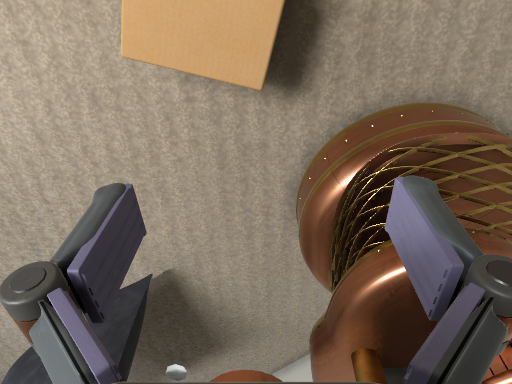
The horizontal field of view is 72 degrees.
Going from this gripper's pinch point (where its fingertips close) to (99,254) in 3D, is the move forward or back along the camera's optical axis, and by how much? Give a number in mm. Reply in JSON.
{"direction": "back", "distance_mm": 31}

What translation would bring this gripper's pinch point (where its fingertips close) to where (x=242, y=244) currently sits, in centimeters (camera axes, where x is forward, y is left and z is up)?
(94.9, 4.5, -15.8)

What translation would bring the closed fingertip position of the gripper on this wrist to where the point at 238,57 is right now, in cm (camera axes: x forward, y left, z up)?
(47.7, 3.3, 24.1)

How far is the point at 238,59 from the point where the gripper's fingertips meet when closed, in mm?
536

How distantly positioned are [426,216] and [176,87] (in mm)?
780

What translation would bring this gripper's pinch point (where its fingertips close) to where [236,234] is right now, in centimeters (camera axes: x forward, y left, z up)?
(92.6, 6.2, -12.4)

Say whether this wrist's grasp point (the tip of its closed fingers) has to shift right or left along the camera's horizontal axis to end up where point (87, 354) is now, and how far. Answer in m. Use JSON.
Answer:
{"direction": "left", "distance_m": 0.039}

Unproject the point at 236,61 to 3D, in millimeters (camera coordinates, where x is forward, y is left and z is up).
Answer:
(617, 34, 231)

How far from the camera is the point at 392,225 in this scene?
0.132m

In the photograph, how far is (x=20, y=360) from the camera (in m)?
0.958

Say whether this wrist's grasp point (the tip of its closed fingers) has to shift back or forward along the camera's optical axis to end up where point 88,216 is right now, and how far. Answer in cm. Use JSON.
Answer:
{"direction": "back", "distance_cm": 2.1}

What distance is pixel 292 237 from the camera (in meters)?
1.064

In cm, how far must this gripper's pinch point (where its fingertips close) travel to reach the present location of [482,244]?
53.0

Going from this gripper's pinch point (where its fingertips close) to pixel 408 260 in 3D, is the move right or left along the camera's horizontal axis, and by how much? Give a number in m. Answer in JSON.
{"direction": "right", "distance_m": 0.049}

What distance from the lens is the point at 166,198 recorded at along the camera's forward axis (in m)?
0.991

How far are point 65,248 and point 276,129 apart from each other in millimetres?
786

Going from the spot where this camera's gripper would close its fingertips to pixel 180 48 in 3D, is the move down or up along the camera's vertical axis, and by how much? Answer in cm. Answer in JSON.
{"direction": "up", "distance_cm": 25.4}

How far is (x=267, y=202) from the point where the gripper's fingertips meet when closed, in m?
0.856

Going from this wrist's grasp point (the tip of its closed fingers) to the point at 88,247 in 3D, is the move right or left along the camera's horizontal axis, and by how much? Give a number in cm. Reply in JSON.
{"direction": "left", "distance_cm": 5.2}

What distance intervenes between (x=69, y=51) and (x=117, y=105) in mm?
145
